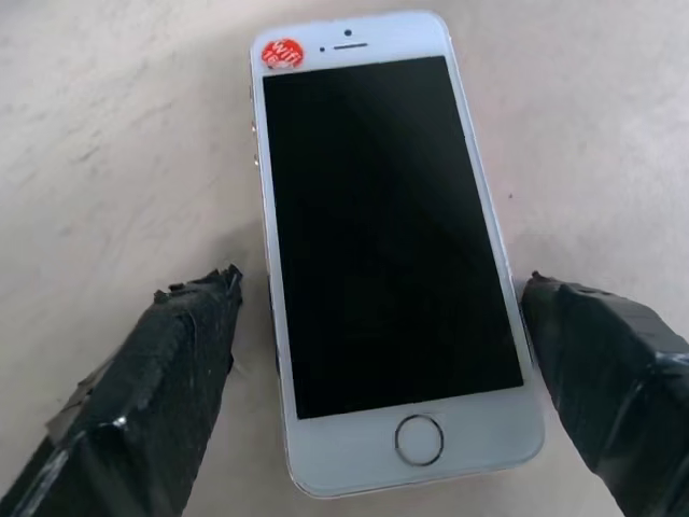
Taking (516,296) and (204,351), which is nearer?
(204,351)

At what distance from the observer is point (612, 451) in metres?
0.07

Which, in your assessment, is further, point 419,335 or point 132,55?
point 132,55

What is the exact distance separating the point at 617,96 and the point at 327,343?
11.2cm

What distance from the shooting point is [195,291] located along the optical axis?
0.276ft

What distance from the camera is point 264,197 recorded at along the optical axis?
4.08 inches

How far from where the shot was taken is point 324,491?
84mm

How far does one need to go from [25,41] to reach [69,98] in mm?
28

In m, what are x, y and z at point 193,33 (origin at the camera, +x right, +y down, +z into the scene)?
(-0.047, -0.072, 0.135)

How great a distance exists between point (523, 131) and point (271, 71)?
73 millimetres

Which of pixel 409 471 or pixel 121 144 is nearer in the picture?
pixel 409 471

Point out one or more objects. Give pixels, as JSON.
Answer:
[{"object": "white smartphone", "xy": [377, 237]}]

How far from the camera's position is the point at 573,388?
0.08m

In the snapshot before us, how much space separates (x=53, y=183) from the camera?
12.1cm

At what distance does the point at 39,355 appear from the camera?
0.344 feet

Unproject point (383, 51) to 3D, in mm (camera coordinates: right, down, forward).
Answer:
(12, -57, 117)

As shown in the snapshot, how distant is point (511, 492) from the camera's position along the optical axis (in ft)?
0.30

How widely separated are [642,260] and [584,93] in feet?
0.17
